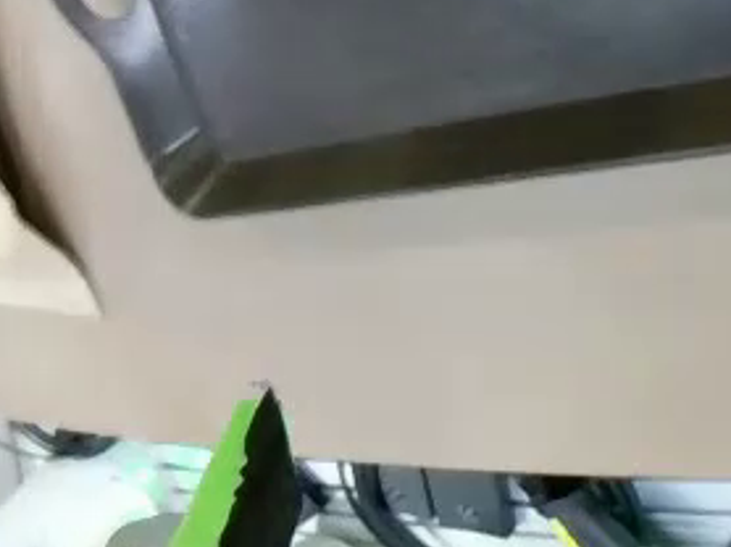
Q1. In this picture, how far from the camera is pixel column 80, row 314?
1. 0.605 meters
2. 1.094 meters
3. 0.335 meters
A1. 1

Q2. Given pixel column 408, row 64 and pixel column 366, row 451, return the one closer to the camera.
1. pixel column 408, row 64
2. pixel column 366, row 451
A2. 1

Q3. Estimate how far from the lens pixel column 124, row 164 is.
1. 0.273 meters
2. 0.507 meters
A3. 2

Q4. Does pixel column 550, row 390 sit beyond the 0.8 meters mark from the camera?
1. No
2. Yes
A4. 1

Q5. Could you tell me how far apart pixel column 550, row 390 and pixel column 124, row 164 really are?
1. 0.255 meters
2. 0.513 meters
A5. 1

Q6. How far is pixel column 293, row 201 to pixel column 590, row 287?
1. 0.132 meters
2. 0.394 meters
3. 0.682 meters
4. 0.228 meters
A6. 1

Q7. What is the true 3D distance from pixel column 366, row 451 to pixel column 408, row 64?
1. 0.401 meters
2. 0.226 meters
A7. 2

